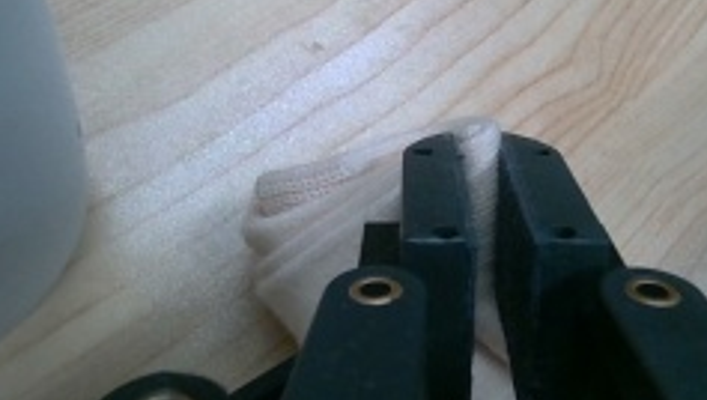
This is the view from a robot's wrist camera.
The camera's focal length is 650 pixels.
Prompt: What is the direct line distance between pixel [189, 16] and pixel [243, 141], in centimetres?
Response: 3.3 centimetres

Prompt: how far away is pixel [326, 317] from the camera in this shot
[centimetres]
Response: 6.9 centimetres

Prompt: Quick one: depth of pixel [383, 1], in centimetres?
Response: 15.8 centimetres

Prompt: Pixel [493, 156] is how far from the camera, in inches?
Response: 3.9 inches

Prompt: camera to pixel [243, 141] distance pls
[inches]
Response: 5.4 inches

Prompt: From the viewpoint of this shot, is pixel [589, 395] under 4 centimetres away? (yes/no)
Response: No

